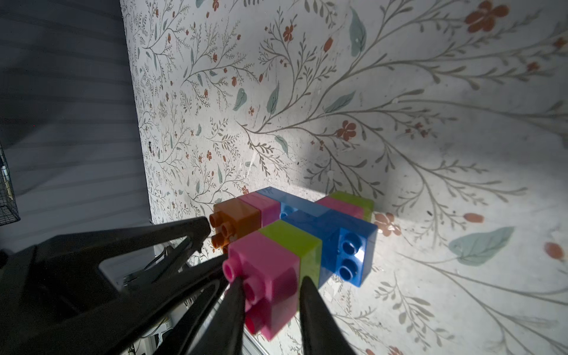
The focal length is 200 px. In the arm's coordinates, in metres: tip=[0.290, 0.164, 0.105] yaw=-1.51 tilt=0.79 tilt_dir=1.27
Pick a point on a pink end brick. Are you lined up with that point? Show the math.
Pink end brick: at (270, 261)
Going straight down, the gripper lands at: (277, 287)
Gap right in the picture ≈ 0.000 m
Gap up in the picture ≈ 0.014 m
Picture right, in the arm's axes = (cos(yaw), sin(yaw)) = (cos(-1.51), sin(-1.51)) = (0.061, -0.998)
Picture up, in the arm's axes = (-sin(yaw), cos(yaw)) = (0.998, 0.061)
Move = gap right * picture right + gap up * picture up = 0.000 * (0.061, -0.998) + 0.014 * (0.998, 0.061) = (0.014, 0.001) m
Goal = tip + move = (0.290, 0.164) + (0.014, 0.001) = (0.304, 0.165) m
Distance to move = sqrt(0.014^2 + 0.001^2) = 0.014 m
Lined up (within 0.02 m)? 0.014 < 0.02, so yes
